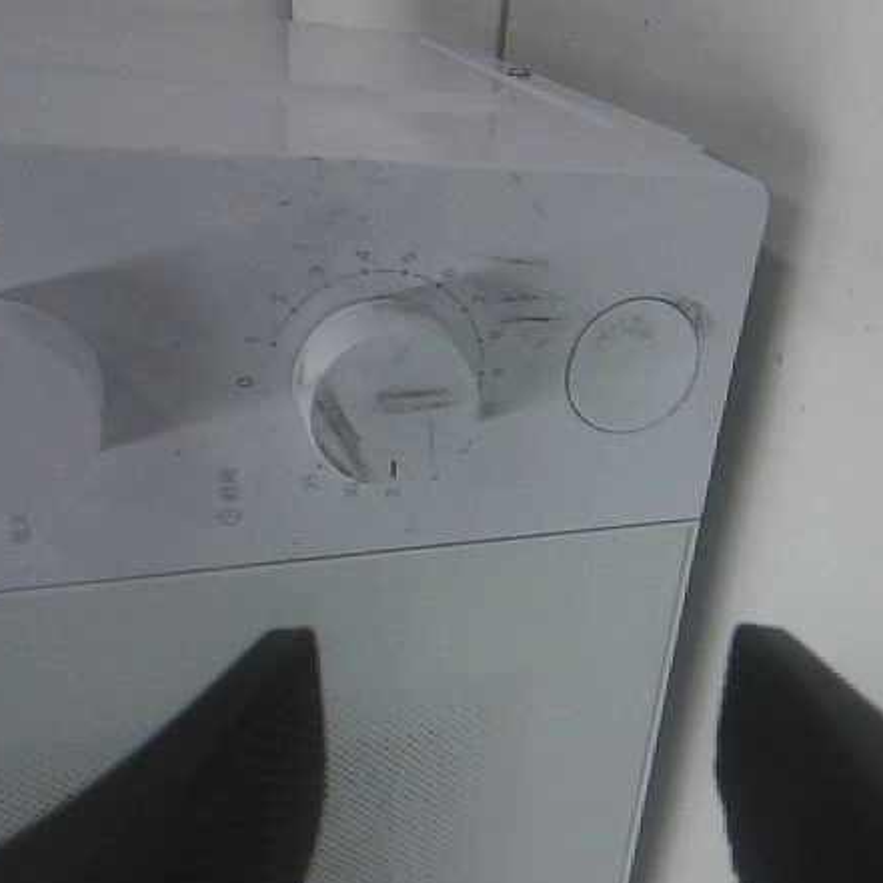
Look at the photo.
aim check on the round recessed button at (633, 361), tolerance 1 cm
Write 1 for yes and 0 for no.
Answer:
0
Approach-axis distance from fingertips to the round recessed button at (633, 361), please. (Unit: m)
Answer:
0.130 m
